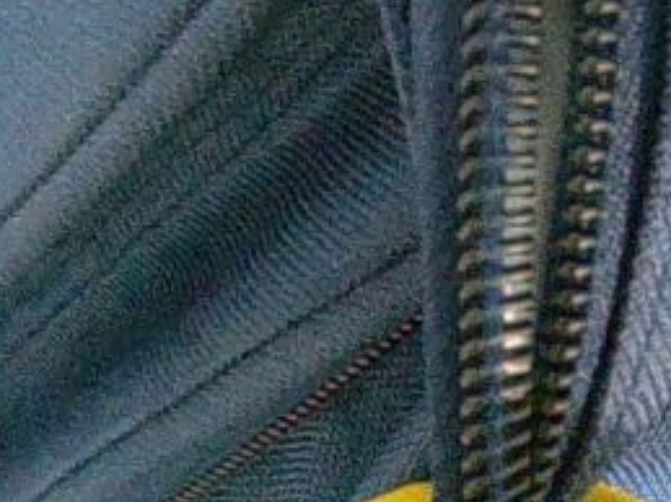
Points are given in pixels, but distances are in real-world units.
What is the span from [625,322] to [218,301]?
62 mm

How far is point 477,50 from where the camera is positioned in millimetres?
67

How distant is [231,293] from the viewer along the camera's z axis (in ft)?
0.40

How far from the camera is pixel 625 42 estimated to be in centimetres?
6.7

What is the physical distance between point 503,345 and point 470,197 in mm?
11

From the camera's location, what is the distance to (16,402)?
148 millimetres

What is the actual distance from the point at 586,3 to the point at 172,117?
5.5cm

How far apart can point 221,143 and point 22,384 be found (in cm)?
5.3

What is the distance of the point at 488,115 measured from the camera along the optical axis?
0.221 ft

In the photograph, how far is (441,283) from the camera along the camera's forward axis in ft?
0.23

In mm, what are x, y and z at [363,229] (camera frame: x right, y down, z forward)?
(3, -3, 110)

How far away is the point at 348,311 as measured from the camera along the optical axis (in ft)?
0.38

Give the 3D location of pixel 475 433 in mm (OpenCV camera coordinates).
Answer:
(10, 13, 72)

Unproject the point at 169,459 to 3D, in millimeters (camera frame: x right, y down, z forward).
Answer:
(-21, 26, 136)

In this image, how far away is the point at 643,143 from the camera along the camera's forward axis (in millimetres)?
69

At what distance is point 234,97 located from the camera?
0.358 ft

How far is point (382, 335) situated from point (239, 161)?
0.083 ft

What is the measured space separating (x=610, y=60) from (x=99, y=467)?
0.10 meters

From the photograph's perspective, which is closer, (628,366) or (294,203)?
(628,366)
